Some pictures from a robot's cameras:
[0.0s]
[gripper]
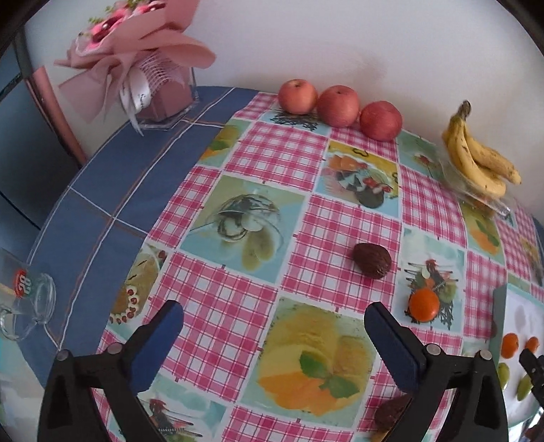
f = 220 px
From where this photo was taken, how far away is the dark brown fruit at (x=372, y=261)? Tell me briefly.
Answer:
I'd say 199 millimeters.
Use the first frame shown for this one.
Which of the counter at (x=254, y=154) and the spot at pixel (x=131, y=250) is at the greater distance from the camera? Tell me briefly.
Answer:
The counter at (x=254, y=154) is the farther one.
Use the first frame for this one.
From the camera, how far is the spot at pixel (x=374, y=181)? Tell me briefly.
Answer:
Roughly 281 millimeters.
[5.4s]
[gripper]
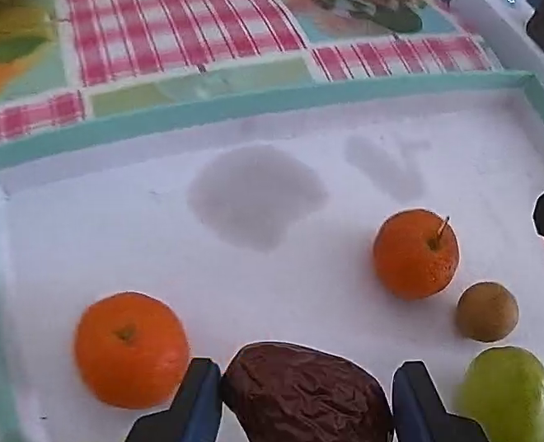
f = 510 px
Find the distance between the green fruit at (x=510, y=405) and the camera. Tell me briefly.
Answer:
That's 163 millimeters.
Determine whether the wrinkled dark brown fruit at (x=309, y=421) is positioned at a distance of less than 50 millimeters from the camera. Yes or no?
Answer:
no
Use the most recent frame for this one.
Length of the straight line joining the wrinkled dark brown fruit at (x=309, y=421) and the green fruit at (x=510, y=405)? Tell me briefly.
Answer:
Approximately 104 millimeters.
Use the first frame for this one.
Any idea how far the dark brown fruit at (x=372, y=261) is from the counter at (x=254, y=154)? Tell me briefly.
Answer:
About 212 millimeters apart.
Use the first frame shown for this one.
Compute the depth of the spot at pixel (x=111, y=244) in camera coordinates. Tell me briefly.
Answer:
The spot at pixel (x=111, y=244) sits about 235 millimeters away.
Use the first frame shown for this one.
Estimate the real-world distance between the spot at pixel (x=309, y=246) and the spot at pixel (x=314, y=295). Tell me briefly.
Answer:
About 55 millimeters.
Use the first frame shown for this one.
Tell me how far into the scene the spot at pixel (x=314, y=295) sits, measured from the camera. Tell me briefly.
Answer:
Close to 206 millimeters.
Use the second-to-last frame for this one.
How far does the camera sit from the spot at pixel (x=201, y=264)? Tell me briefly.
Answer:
Estimated at 223 millimeters.
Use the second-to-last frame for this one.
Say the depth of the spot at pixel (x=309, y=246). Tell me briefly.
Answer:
Estimated at 235 millimeters.
